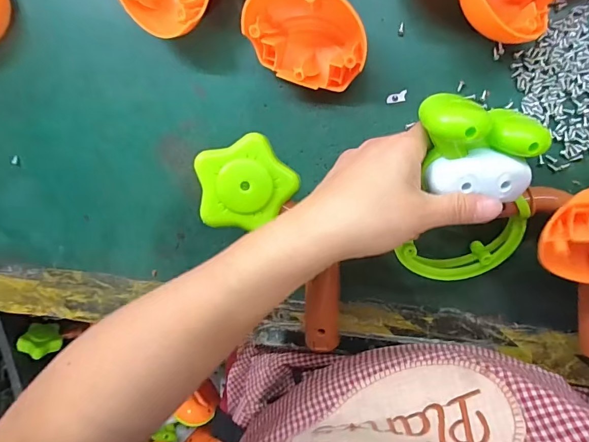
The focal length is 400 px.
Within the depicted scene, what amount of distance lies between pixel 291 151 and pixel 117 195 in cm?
16.2

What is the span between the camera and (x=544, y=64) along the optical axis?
280mm

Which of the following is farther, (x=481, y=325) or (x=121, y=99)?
(x=121, y=99)

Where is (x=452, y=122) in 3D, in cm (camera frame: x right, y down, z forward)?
(9.3, -5.8, 22.4)

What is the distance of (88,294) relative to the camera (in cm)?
40.1

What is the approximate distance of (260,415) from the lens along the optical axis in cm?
33.4

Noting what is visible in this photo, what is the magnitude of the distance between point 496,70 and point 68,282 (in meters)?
0.416

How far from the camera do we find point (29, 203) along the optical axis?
40.6cm

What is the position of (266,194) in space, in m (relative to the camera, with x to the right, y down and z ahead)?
(-0.017, -0.018, 0.272)

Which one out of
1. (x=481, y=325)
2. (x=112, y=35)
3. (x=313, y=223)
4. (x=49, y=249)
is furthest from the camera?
(x=49, y=249)

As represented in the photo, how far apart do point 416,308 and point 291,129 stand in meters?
0.184

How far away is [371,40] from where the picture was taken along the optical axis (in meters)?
0.315

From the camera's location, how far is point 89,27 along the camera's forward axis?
0.373m

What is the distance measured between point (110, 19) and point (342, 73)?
20.9 cm

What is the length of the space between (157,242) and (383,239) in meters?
0.231

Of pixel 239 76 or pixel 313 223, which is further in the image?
pixel 239 76

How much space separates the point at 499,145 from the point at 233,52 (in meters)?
0.226

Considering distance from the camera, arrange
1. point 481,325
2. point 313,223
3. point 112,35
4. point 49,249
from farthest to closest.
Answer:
1. point 49,249
2. point 112,35
3. point 481,325
4. point 313,223

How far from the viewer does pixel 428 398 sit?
0.245 m

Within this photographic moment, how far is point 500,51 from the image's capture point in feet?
0.941

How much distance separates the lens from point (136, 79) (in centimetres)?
36.9

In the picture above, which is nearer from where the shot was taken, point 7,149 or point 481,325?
point 481,325

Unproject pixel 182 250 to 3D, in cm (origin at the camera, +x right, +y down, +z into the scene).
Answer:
(-9.7, 2.6, 37.6)
